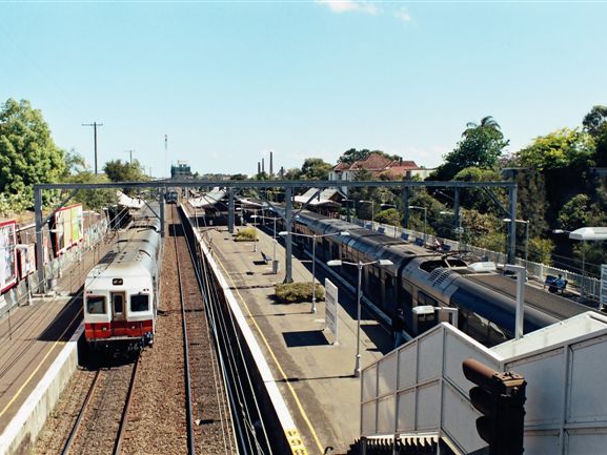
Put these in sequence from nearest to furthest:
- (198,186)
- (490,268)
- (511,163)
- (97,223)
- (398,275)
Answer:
(490,268) → (398,275) → (198,186) → (97,223) → (511,163)

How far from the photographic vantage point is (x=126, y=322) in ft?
61.4

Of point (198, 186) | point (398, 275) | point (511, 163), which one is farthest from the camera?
point (511, 163)

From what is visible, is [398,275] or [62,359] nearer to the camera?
[62,359]

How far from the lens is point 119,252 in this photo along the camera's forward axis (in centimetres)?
2257

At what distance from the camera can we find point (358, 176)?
2667 inches

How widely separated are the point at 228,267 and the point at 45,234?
1132cm

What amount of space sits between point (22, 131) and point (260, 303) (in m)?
35.8

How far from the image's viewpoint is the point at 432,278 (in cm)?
1832

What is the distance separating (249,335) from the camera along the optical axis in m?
21.0

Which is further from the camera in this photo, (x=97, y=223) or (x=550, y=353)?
(x=97, y=223)

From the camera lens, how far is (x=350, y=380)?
1696 centimetres

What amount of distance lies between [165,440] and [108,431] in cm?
171

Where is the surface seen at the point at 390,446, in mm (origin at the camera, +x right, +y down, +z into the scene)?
(1489, 3736, 9379)

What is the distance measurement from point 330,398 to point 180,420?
13.9 ft

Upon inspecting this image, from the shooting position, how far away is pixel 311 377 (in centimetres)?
1720

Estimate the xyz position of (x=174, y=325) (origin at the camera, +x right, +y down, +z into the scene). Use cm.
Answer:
(-577, 436, 2427)

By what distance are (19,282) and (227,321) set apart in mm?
9992

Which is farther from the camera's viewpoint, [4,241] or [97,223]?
[97,223]

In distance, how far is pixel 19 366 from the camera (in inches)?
676

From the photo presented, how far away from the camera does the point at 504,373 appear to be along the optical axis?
15.5ft

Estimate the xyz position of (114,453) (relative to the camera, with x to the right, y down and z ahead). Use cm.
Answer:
(-451, 538, 1293)

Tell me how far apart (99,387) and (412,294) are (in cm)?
1110
